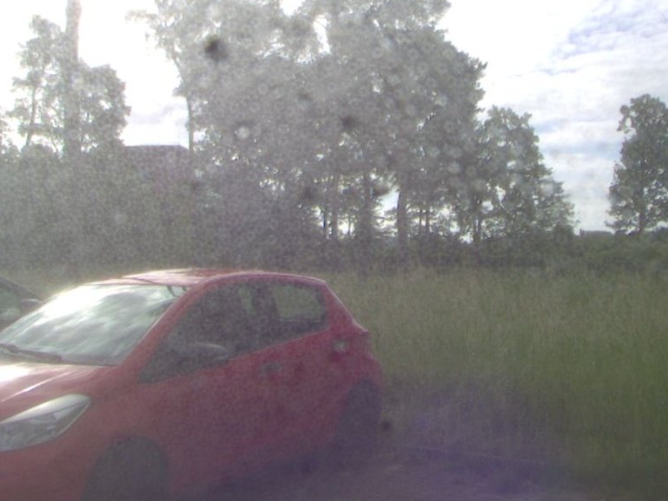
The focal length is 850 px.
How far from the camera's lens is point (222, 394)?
5126 mm

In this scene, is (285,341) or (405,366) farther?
(405,366)

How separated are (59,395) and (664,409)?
4.50 m

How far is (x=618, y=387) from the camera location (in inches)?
272

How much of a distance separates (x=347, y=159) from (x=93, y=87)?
22195 millimetres

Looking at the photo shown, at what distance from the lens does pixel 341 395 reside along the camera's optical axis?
631cm

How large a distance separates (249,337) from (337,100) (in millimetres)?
46177

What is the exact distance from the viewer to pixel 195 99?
51239mm

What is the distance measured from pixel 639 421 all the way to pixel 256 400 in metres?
2.97

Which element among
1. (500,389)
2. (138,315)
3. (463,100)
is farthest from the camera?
(463,100)

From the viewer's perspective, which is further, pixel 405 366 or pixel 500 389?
pixel 405 366

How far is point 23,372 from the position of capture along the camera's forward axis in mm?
4642

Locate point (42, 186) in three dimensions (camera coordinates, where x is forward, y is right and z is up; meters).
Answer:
(71.77, -24.80, 5.20)

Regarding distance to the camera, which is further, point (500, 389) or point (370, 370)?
point (500, 389)

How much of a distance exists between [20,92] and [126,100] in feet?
29.2

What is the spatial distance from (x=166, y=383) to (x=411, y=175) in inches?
2171

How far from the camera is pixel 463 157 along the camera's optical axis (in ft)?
171

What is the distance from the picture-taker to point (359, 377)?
6.54 m

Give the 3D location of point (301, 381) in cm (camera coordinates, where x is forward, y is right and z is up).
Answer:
(587, -22, -87)

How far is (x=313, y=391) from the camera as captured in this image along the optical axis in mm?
5973

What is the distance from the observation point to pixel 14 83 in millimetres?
71629

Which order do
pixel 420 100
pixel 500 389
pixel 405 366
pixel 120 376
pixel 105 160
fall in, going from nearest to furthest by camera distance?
pixel 120 376 < pixel 500 389 < pixel 405 366 < pixel 420 100 < pixel 105 160

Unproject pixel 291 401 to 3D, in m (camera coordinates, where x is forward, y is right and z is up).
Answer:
(5.74, -0.30, -0.99)
